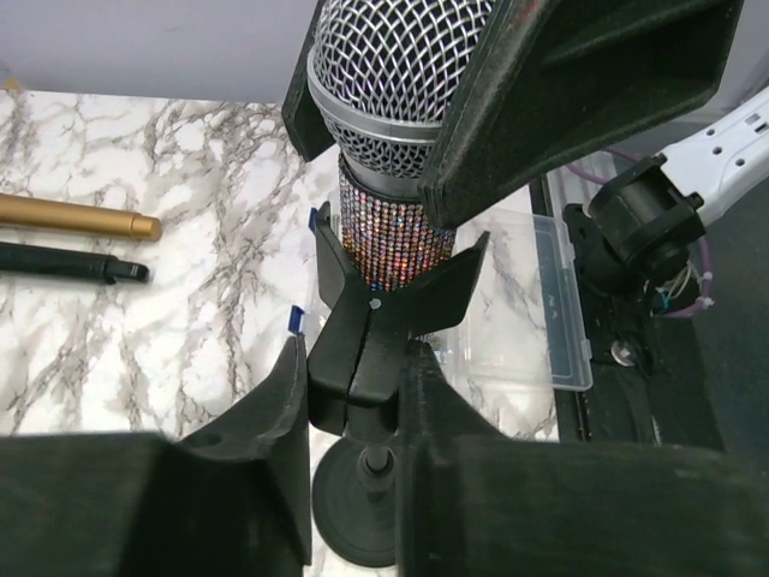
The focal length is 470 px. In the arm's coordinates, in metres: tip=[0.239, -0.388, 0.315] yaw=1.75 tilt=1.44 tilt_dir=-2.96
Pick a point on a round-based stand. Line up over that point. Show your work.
Round-based stand: pixel (353, 483)
Spot straight below the gripper: (367, 353)
Error right in the image: about 0.003 m
Error up in the image: about -0.055 m
Image right, in the arm's axes = (cos(yaw), sin(yaw)) = (cos(1.75), sin(1.75)) = (-0.178, 0.984)
Image up, in the arm's axes = (-sin(yaw), cos(yaw)) = (-0.984, -0.178)
Move = error right * image right + error up * image up = 0.003 * (-0.178, 0.984) + (-0.055) * (-0.984, -0.178) = (0.054, 0.013) m
Target = tip + move = (0.239, -0.388) + (0.054, 0.013) = (0.293, -0.375) m
Length of the move = sqrt(0.054^2 + 0.013^2) = 0.056 m
Lined up to begin with (within 0.02 m)? 0.056 >= 0.02, so no
